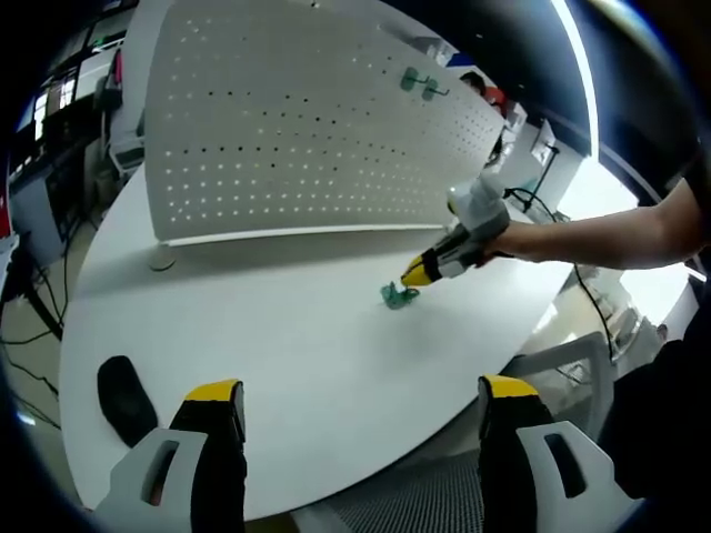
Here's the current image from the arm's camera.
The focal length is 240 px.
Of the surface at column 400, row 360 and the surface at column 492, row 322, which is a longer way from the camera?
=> The surface at column 492, row 322.
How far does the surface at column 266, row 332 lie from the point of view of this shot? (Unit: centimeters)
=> 25.7 centimeters.
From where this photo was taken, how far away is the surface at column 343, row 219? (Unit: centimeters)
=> 44.7 centimeters.
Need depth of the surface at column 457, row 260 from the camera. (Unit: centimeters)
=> 28.2 centimeters.
